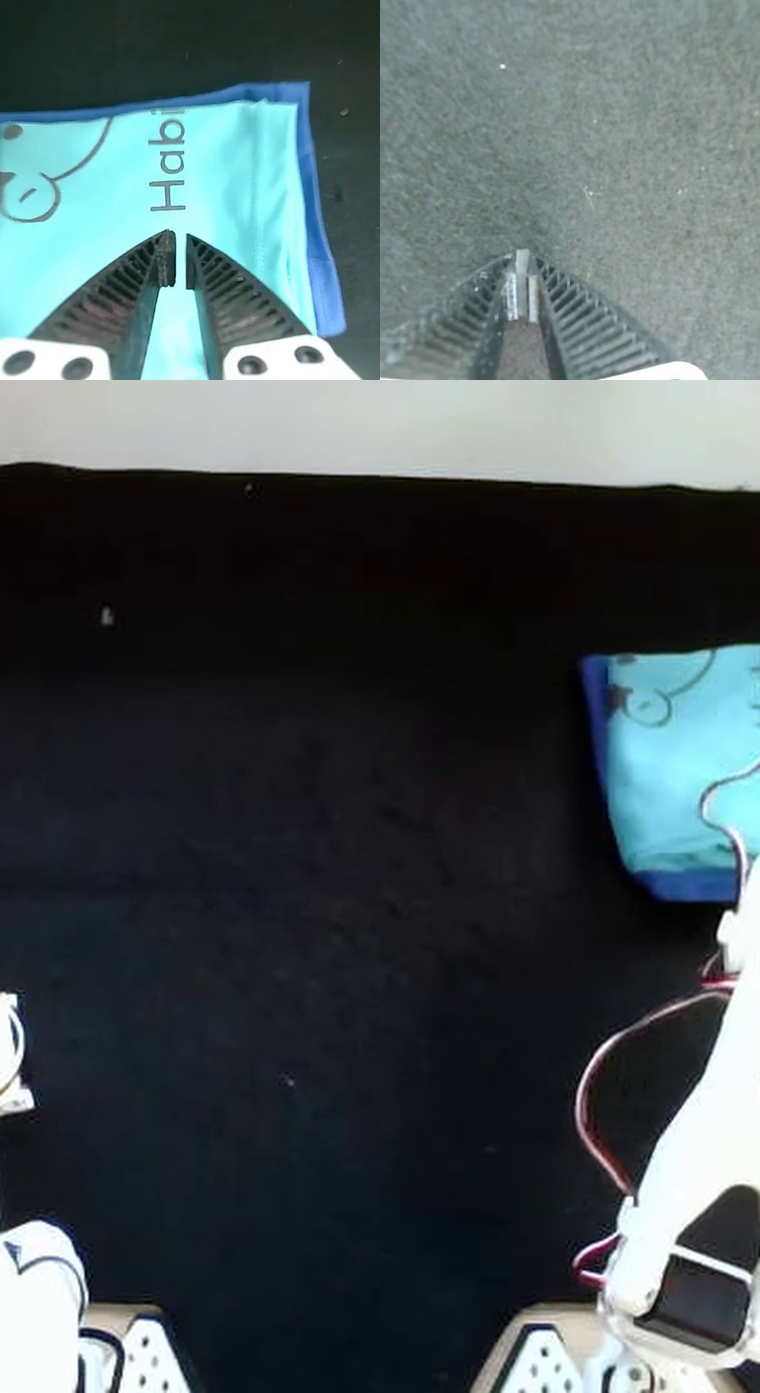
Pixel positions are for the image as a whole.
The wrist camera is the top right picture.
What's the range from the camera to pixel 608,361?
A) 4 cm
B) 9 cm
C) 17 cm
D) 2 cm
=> B) 9 cm
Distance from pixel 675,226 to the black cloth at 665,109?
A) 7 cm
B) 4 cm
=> B) 4 cm
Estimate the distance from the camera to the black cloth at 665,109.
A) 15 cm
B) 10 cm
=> A) 15 cm
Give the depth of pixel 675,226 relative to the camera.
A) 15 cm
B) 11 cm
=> A) 15 cm
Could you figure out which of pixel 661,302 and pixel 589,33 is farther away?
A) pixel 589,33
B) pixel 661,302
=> B) pixel 661,302
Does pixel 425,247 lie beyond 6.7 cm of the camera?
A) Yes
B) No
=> A) Yes
